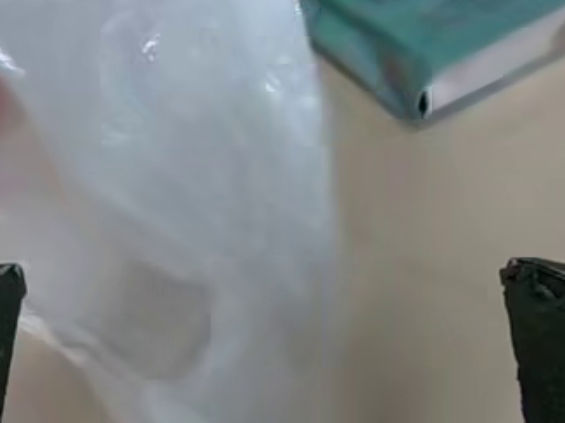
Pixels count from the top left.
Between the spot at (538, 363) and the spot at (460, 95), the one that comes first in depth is the spot at (538, 363).
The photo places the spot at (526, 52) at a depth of 27.7cm.
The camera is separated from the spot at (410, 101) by 25.8cm.
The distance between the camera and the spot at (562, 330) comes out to 8.9cm.
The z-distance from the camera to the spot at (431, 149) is 25.0cm.
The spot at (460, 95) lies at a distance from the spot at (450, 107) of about 0.6cm.
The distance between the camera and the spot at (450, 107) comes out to 26.7cm.
